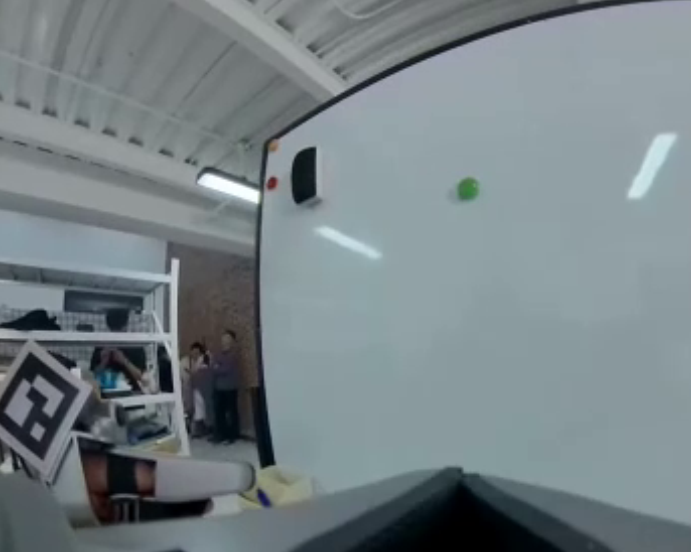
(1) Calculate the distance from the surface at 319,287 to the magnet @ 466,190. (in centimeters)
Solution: 29.9 centimeters
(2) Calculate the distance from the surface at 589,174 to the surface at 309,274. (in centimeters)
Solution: 47.9 centimeters
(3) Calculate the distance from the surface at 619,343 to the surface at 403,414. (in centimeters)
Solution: 30.7 centimeters
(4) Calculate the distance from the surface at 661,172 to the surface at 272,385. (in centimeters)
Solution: 73.4 centimeters
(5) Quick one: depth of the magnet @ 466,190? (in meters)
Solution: 0.399 meters
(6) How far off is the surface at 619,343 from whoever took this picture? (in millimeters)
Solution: 235 millimeters
